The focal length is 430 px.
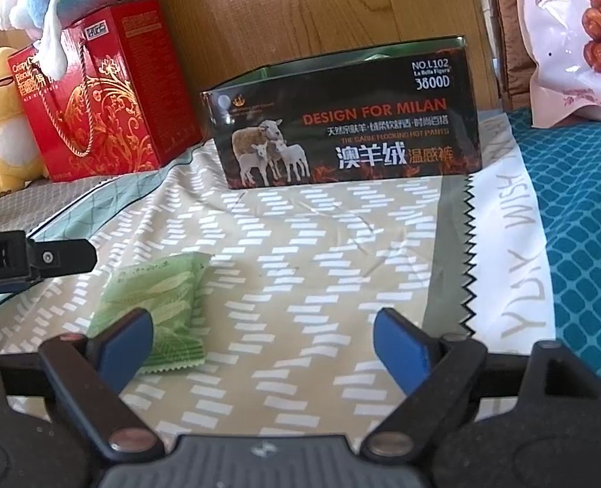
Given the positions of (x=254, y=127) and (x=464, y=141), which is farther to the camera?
(x=254, y=127)

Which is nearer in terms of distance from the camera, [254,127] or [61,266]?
[61,266]

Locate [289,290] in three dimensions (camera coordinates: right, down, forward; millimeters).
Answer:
(-5, 23, 216)

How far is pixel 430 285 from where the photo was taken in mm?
191

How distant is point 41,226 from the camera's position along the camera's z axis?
1.203ft

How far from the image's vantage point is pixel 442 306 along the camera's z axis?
17.6 centimetres

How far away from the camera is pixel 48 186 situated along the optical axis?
509mm

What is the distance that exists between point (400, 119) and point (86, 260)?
0.690 feet

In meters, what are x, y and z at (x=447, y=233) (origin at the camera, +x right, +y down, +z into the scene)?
(0.078, -0.005, 0.222)

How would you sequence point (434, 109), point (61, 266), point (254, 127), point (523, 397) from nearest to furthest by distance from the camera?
1. point (523, 397)
2. point (61, 266)
3. point (434, 109)
4. point (254, 127)

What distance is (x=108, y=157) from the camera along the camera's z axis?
0.490 meters

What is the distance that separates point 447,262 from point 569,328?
0.073m

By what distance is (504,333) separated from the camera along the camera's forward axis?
0.143m

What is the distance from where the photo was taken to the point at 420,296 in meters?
0.187

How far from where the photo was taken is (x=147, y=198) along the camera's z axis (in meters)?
0.387

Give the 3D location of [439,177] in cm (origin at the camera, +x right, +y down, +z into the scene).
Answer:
(9.5, -4.4, 28.4)

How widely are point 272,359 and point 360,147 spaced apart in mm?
175

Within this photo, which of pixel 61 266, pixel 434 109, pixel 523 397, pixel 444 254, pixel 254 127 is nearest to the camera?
pixel 523 397

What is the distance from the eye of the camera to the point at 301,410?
0.497ft

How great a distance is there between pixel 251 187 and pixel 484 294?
0.721 ft

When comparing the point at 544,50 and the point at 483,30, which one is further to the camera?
the point at 483,30

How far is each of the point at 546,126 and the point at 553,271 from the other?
0.200m

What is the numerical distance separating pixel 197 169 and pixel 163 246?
0.143 m
